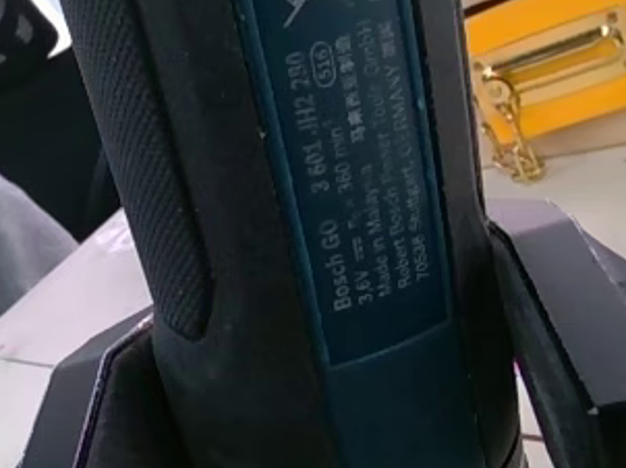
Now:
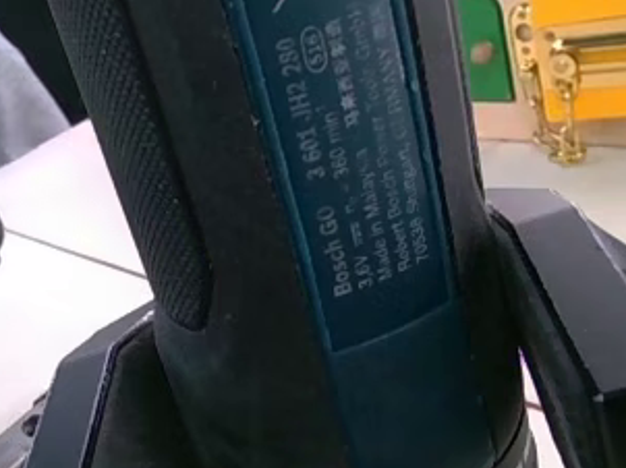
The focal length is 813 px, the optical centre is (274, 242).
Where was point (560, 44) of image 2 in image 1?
[490, 70]
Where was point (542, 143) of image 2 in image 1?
[503, 166]
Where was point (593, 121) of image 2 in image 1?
[544, 134]
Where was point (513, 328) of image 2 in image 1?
on the gripper
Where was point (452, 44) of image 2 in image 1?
on the gripper
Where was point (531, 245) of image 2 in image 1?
on the gripper
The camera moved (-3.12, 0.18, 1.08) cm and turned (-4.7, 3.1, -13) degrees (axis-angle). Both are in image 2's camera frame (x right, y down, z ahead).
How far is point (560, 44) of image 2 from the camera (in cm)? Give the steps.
In image 1: (490, 70)
Lens distortion: small
Corrected for the turn = (490, 70) rotated by (4.7, -3.1, 13) degrees = (488, 51)
Parallax in x = 488 - 560 = -72 px
Pixels from centre = 488 - 274 = 214 px
Depth = (focal length × move right - pixels from centre × move ahead) / parallax = (813 × (-3.12) - 214 × 1.08) / (-72) = (-2536.56 - 231.12) / (-72) = -2767.68 / (-72) = 38.4 cm
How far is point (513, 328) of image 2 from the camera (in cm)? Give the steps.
In image 1: it moves with the camera, so can't triangulate
Depth ≈ 7.7 cm
